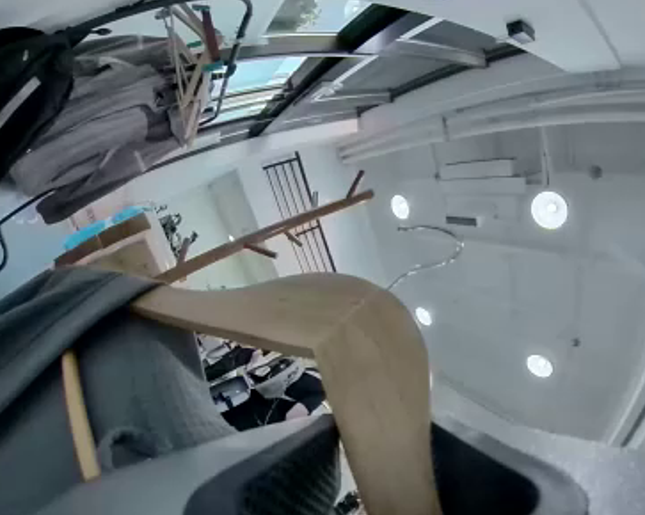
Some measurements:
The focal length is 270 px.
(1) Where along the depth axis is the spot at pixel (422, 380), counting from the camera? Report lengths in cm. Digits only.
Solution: 9.1
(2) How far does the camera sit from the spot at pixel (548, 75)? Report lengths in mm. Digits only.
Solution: 1846
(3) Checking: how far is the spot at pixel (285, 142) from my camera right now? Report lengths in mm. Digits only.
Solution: 4244
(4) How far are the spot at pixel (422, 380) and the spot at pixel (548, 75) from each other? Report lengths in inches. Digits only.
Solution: 132.4
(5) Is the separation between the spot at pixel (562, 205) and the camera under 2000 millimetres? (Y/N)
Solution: N
